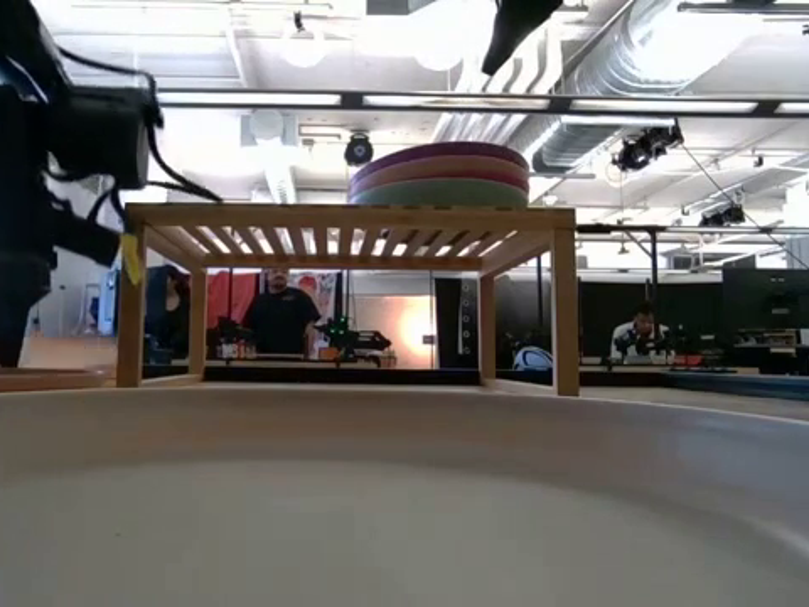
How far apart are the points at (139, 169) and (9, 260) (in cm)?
11.6
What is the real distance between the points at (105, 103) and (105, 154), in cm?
3.9
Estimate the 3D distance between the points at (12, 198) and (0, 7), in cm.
13.2
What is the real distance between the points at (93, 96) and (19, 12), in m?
0.07
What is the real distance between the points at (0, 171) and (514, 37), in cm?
42.5
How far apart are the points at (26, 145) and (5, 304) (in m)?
0.12
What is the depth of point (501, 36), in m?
0.48
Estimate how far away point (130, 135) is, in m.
0.40
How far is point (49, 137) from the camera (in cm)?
40.4
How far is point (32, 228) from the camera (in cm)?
41.5
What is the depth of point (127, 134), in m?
0.40
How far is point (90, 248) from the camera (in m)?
0.43
